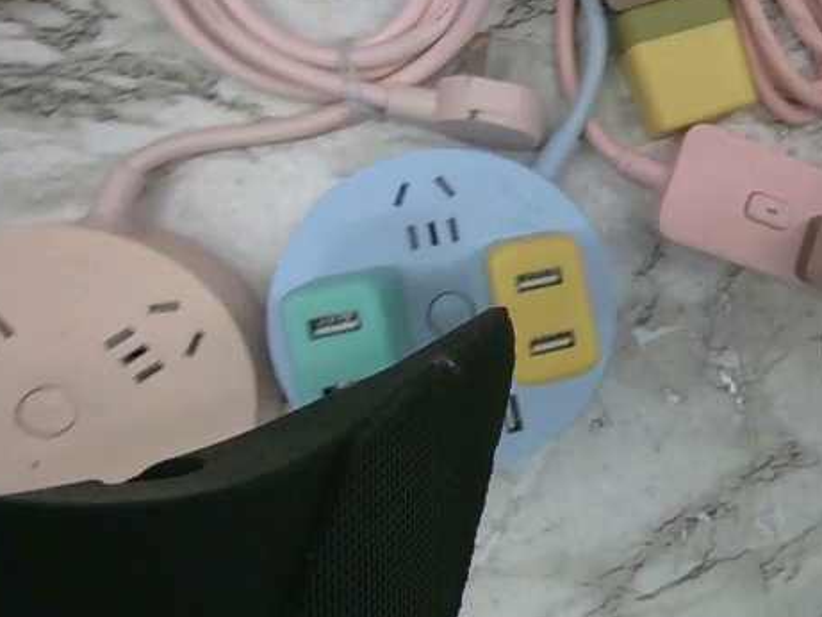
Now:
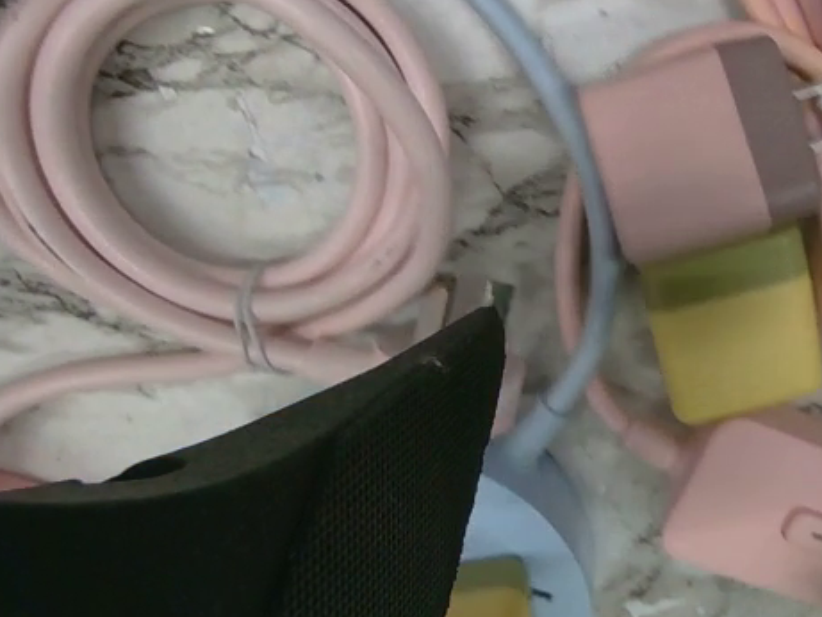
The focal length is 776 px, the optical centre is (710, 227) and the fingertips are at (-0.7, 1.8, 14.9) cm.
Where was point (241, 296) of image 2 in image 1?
[343, 52]
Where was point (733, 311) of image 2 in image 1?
[687, 41]
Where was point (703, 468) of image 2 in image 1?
[680, 163]
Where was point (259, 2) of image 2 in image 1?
out of view
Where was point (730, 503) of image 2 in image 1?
[703, 189]
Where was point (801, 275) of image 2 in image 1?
[728, 17]
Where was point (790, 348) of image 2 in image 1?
[729, 69]
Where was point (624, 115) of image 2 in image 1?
out of view
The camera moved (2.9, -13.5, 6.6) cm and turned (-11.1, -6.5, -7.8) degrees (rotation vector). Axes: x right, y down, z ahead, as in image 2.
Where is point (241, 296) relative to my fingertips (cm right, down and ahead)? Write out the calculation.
Match in image 1: (343, 52)
Lens distortion: small
Without the rotation = (343, 52) rotated by (11.1, 6.5, 7.8) degrees = (462, -148)
Parallax in y = -148 - 296 = -444 px
Pixels from centre = -148 - 227 = -375 px
Depth = (focal length * move down - pixels from centre * move ahead) / parallax = (776 * (-13.5) - (-375) * 6.6) / (-444) = (-10476 - (-2475)) / (-444) = -8001 / (-444) = 18.0 cm
Right of the camera ~ -11.0 cm
Down from the camera ~ 1.6 cm
Offset = (right, down, depth) - fingertips = (-11.0, 1.6, 18.0) - (-0.7, 1.8, 14.9) = (-10.3, -0.2, 3.1) cm
Is that point where the fingertips would close? no
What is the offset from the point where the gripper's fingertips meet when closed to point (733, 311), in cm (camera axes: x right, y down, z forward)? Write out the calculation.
Match in image 1: (687, 41)
Lens distortion: small
Without the rotation = (687, 41) rotated by (11.1, 6.5, 7.8) degrees = (815, -124)
Parallax in y = -124 - 311 = -435 px
Pixels from centre = -124 - 227 = -351 px
Depth = (focal length * move down - pixels from centre * move ahead) / parallax = (776 * (-13.5) - (-351) * 6.6) / (-435) = (-10476 - (-2316.6)) / (-435) = -8159.4 / (-435) = 18.8 cm
Right of the camera = (x - centre x) * depth / focal length = (733 - 710) * 18.8 / 776 = 0.6 cm
Down from the camera = (y - centre y) * depth / focal length = (311 - 227) * 18.8 / 776 = 2.0 cm
Offset = (right, down, depth) - fingertips = (0.6, 2.0, 18.8) - (-0.7, 1.8, 14.9) = (1.3, 0.2, 3.9) cm
Is that point where the fingertips would close? no
